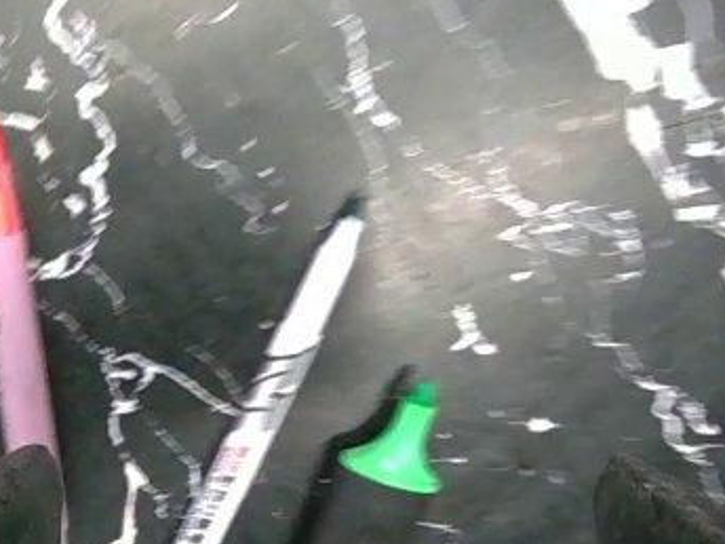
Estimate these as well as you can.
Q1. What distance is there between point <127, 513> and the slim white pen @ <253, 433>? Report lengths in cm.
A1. 4.1

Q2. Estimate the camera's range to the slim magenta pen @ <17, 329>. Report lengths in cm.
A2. 20.9

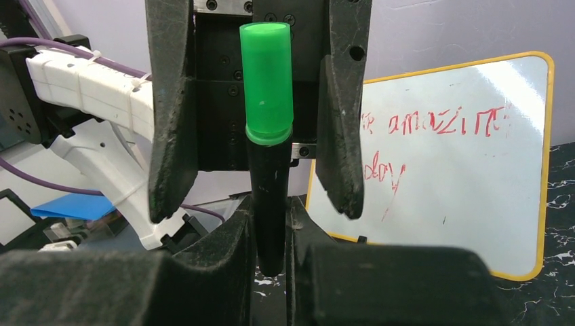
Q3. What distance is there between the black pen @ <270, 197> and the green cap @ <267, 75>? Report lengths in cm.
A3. 4.5

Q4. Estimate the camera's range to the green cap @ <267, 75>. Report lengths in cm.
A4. 8.1

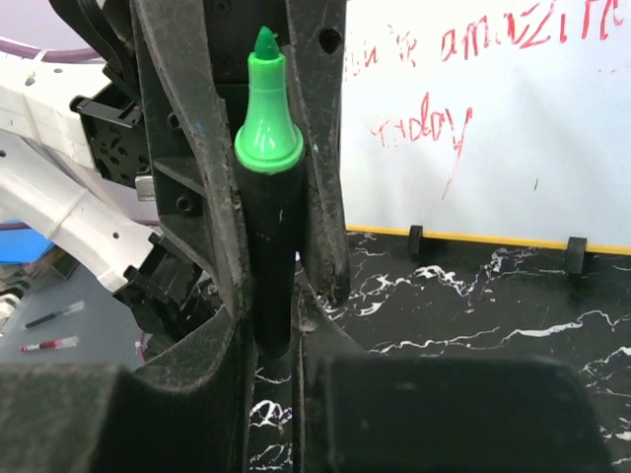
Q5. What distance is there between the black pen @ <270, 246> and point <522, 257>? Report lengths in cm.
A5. 38.8

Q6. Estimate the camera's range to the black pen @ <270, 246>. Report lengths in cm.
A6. 11.0

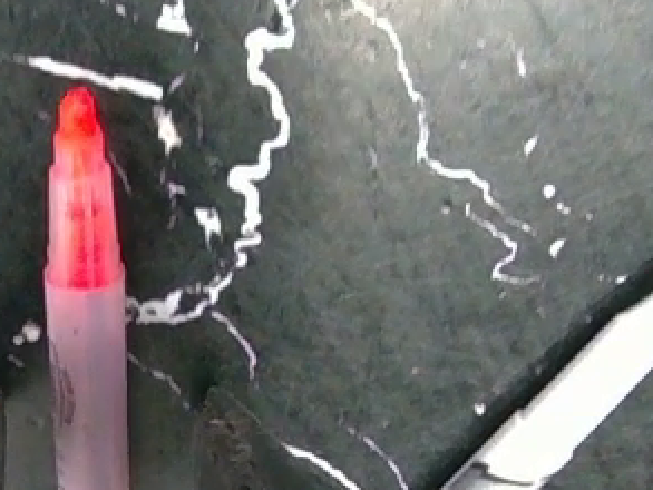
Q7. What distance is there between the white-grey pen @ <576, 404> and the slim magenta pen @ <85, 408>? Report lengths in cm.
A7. 7.1

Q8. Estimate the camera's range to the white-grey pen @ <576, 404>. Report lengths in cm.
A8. 15.1

